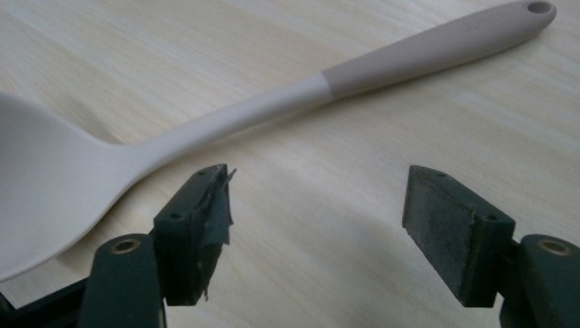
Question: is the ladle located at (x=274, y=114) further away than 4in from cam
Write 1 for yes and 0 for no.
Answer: 1

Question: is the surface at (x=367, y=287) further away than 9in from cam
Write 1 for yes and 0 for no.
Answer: 0

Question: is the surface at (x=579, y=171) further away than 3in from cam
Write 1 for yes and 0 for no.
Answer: 1

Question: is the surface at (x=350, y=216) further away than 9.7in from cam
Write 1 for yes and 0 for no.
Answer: 0

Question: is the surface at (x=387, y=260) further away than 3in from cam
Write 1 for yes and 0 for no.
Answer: 1

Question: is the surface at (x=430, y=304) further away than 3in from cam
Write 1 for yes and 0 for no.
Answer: 1

